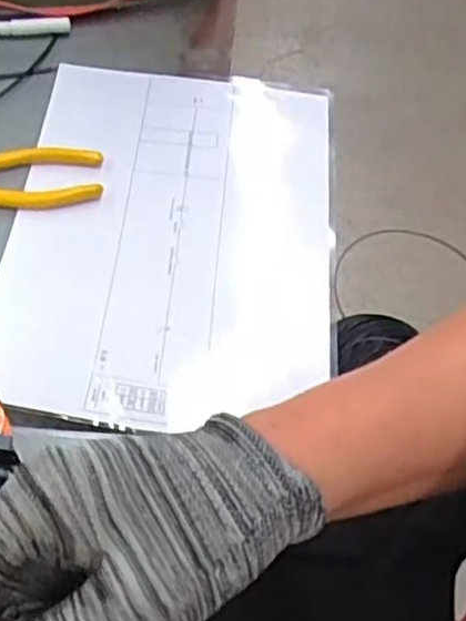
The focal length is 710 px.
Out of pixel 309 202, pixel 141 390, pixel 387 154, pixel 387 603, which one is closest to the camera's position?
pixel 141 390

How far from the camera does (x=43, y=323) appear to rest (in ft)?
1.368

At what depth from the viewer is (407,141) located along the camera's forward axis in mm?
1377

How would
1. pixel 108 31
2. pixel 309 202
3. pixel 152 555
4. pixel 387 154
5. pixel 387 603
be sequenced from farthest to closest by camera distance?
pixel 387 154
pixel 108 31
pixel 309 202
pixel 387 603
pixel 152 555

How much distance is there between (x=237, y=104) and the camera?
0.533 m

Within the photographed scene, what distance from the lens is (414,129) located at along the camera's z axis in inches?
54.91

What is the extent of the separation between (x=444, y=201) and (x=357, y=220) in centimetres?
16.7

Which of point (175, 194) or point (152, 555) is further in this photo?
point (175, 194)

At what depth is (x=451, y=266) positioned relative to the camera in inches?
49.37

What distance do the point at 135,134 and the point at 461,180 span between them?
97.5 cm

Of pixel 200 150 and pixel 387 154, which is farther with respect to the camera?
pixel 387 154

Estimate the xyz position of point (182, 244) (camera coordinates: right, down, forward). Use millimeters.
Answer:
(-34, -44, 466)

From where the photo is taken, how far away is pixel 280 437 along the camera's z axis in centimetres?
25.8

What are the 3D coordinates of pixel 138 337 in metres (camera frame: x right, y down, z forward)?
(-0.058, 0.016, 0.425)

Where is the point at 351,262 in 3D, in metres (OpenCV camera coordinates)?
(0.198, -0.083, 1.249)

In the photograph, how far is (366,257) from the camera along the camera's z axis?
1.255 meters

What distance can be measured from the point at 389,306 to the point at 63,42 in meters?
0.778

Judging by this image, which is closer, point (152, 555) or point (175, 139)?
point (152, 555)

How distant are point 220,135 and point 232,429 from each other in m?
0.313

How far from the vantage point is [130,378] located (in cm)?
40.7

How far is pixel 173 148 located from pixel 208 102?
0.050 meters

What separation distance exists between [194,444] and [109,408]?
15.7 centimetres

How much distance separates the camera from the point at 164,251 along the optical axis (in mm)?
465
